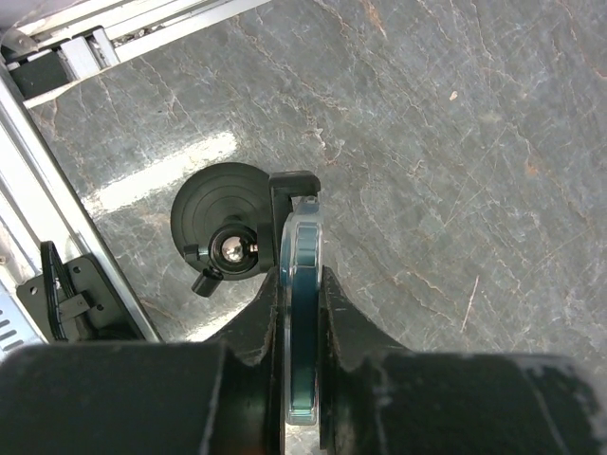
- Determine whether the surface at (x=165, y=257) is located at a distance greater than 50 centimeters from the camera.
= nope
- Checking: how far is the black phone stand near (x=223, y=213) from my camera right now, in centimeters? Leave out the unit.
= 33.8
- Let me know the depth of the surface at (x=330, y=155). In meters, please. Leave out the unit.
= 0.369
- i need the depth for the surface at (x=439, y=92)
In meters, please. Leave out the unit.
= 0.381
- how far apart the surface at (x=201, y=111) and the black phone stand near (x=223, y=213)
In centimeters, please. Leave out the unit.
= 9.7
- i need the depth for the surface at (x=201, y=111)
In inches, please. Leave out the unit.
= 13.4
